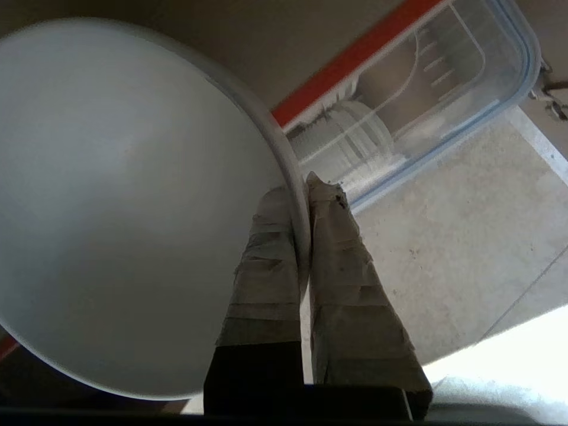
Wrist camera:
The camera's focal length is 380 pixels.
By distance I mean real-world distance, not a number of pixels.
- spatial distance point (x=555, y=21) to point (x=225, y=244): 0.324m
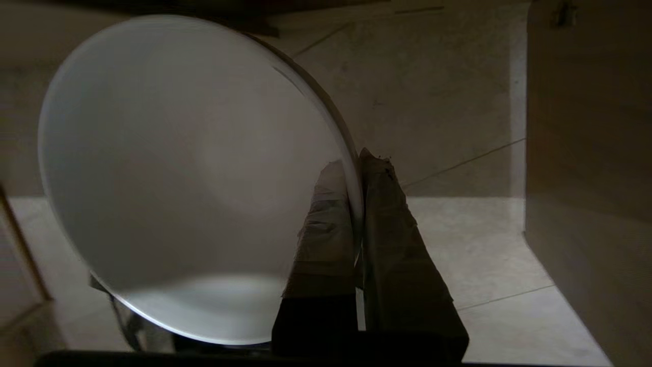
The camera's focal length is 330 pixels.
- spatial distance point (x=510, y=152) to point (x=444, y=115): 0.144m
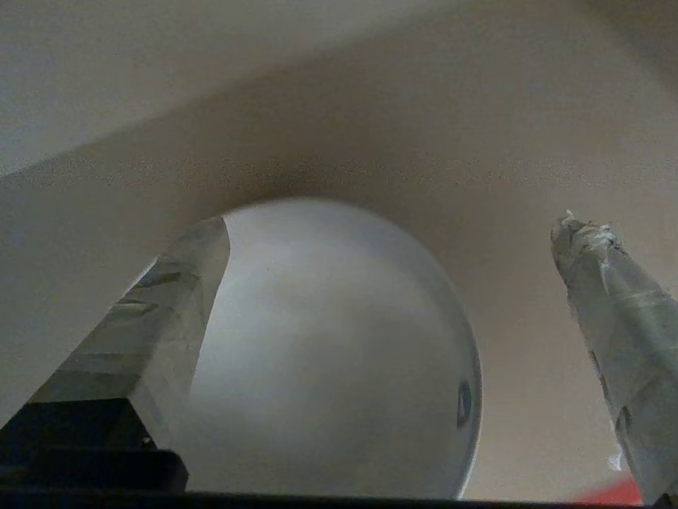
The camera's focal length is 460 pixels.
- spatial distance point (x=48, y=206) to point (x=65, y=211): 0.010m
